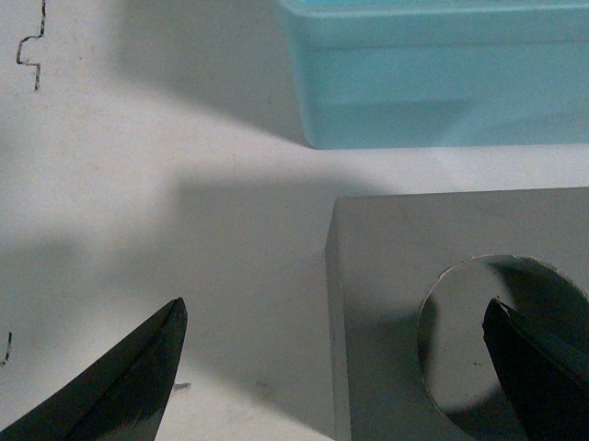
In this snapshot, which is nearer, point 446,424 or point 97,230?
point 446,424

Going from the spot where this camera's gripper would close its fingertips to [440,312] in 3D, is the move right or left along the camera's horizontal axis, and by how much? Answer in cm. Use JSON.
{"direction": "right", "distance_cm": 3.4}

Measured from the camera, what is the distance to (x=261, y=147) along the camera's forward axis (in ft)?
0.66

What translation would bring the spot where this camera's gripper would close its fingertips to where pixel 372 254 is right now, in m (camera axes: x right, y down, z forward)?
(0.013, -0.014, 0.002)

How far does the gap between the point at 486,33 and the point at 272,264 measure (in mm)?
128

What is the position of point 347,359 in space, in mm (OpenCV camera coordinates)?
(14, 35, 97)

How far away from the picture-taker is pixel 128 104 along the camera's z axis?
212mm

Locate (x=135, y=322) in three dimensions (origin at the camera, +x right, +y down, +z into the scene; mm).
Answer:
(-78, 47, 180)

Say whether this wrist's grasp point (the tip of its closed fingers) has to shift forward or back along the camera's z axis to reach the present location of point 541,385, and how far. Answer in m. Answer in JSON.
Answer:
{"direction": "back", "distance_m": 0.022}

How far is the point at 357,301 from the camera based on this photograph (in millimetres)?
101

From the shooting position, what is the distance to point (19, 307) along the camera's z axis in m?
0.18

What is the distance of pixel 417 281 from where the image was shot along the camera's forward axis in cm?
10.1

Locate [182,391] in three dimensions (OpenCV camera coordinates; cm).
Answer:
(-5.2, 7.8, 17.1)

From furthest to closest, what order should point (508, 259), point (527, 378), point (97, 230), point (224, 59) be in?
point (224, 59)
point (97, 230)
point (508, 259)
point (527, 378)

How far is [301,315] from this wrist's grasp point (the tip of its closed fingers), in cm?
8.0

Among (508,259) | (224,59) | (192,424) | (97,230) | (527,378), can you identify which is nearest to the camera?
(527,378)

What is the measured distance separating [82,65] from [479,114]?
0.22 meters

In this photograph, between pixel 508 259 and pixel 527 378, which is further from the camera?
pixel 508 259

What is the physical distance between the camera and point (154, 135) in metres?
0.21

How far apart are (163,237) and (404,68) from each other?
0.454ft

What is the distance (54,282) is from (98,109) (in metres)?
0.10

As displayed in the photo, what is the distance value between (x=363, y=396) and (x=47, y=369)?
6.35 inches

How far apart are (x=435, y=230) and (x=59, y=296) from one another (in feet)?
0.59

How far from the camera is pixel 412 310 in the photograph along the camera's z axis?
0.10 m

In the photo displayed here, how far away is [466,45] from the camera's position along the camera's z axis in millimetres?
111

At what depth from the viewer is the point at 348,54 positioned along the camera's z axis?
11.6 cm
